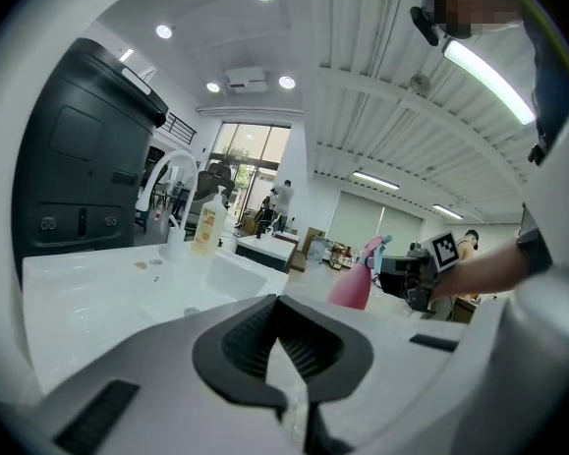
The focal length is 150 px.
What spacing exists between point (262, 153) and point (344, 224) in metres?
3.984

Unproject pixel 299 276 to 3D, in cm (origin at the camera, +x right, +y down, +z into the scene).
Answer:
(32.0, 105.8, 309.6)

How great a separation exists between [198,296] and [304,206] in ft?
15.464

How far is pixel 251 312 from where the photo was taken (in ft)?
0.265

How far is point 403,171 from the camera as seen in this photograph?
115.36 inches

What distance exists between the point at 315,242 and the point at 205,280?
4.448 meters

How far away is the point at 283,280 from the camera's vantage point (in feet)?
1.965

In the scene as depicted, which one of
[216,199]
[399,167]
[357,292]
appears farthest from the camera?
[399,167]

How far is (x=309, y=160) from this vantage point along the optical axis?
12.338 ft

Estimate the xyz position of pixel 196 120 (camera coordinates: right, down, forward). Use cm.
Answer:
(-378.1, -464.7, 493.7)

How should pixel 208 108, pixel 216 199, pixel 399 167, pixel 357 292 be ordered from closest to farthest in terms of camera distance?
pixel 357 292
pixel 216 199
pixel 399 167
pixel 208 108

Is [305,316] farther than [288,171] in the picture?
No

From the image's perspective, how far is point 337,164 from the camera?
382.7 centimetres

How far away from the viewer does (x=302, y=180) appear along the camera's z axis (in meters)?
4.964

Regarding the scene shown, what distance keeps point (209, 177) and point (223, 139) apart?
5.059m

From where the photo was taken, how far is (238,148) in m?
5.381

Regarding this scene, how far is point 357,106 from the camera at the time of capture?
1668mm

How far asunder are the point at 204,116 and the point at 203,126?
526mm

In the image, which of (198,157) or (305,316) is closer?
(305,316)

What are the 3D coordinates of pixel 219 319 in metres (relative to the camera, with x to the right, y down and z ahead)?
(-0.035, 0.051, 0.069)

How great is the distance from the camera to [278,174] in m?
5.027

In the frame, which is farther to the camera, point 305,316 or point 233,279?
point 233,279

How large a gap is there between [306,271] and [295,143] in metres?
4.341
